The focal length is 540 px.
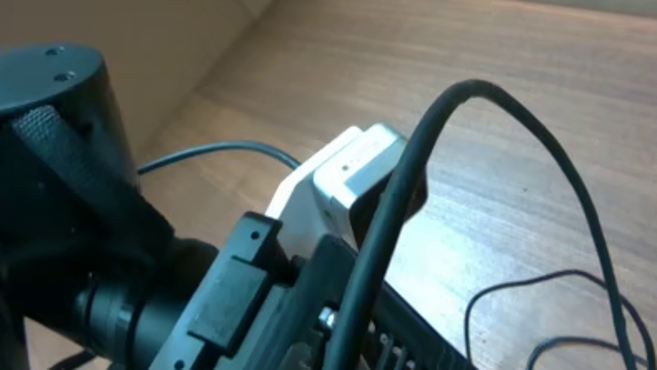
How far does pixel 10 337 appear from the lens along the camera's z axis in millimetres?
200

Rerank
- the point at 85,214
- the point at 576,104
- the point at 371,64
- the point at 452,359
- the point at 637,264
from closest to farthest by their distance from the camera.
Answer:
1. the point at 452,359
2. the point at 85,214
3. the point at 637,264
4. the point at 576,104
5. the point at 371,64

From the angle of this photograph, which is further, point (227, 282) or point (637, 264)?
point (637, 264)

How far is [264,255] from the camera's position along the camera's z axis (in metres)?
0.18

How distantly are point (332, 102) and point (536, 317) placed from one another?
14.81 inches

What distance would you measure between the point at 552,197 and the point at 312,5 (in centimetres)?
52.5

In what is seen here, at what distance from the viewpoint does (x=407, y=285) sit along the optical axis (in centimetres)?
50.8

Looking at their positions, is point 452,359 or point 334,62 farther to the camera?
point 334,62

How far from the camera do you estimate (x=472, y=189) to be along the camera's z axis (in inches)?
20.68

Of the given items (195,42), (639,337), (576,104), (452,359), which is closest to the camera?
(452,359)

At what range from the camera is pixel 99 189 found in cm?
18.5

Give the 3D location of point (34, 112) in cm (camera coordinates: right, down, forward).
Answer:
(-9.1, -2.3, 16.6)

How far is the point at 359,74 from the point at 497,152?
0.24 metres

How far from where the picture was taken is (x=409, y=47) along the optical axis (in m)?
0.68

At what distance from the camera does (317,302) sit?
0.16 meters

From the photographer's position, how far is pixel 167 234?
214 mm

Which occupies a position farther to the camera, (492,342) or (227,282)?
(492,342)

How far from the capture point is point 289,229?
0.670 ft

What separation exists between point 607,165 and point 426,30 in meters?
0.30

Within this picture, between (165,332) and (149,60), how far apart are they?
72.1 centimetres

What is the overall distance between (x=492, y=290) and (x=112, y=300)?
0.35 metres

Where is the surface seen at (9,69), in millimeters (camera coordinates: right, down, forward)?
(-112, -41, 188)

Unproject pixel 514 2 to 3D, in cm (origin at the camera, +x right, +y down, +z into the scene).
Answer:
(21.7, -21.3, 62.5)
